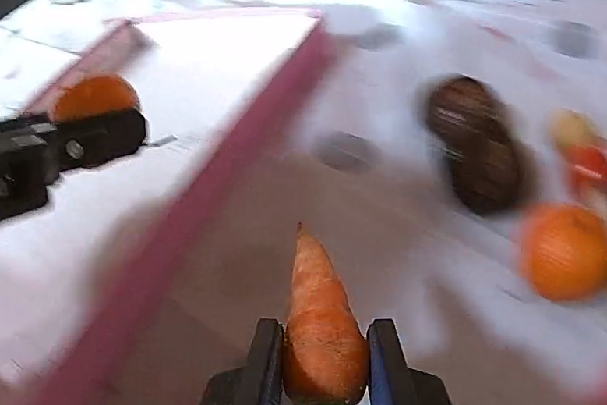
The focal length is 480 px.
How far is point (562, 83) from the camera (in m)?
0.268
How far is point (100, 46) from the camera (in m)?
0.351
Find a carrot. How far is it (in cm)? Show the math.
Position in the image: (323, 348)
Edge pixels: (287, 326), (362, 335)
Span in pixels = √((362 − 287)² + (335 − 326)²) = 76 px
Real span ≈ 1.8 cm
Distance = focal length × real span / span in pixels = 480 × 1.8 / 76 = 11.4 cm
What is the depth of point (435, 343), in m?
0.173
